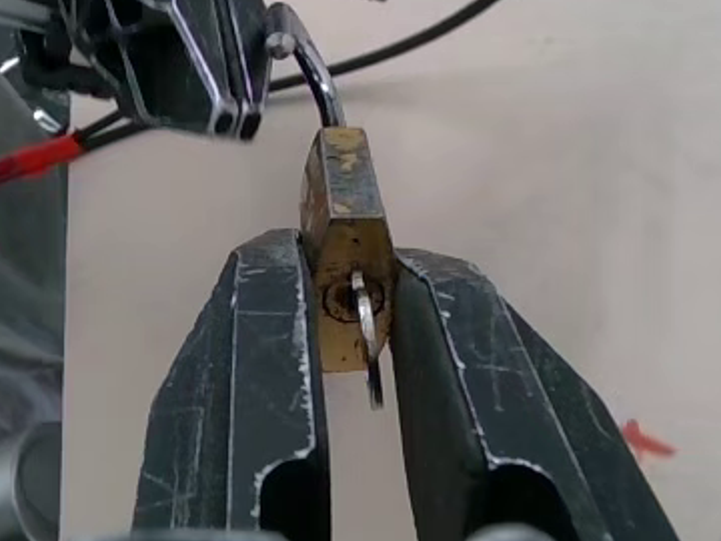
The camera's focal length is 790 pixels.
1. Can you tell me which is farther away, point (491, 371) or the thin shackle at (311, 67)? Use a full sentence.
Checking point (491, 371) against the thin shackle at (311, 67), the farther from the camera turns out to be the thin shackle at (311, 67).
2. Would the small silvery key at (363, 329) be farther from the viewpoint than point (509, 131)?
no
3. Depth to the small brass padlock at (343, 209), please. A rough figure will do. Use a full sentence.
The estimated depth of the small brass padlock at (343, 209) from the camera is 9 cm.
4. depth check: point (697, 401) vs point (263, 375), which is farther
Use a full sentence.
From the camera's viewpoint, the farther of point (697, 401) and point (263, 375) is point (697, 401).
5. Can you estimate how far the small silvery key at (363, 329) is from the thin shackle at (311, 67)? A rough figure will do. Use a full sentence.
The 3D distance between the thin shackle at (311, 67) and the small silvery key at (363, 329) comes to 7 cm.
